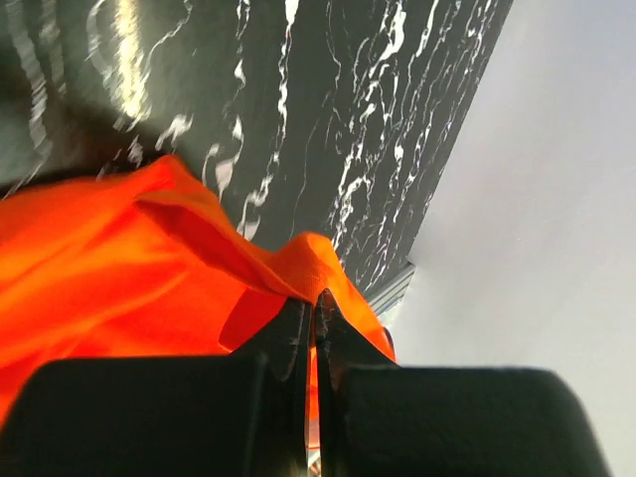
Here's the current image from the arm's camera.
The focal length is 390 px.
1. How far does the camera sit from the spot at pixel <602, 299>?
Roughly 22.4 in from the viewpoint.
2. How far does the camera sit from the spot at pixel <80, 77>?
Roughly 6.1 in from the viewpoint.
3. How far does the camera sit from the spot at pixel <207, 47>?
Roughly 7.6 in from the viewpoint.
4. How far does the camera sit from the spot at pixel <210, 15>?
Roughly 7.3 in from the viewpoint.
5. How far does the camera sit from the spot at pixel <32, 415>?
Roughly 1.2 in from the viewpoint.
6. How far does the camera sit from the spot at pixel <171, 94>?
Roughly 7.5 in from the viewpoint.
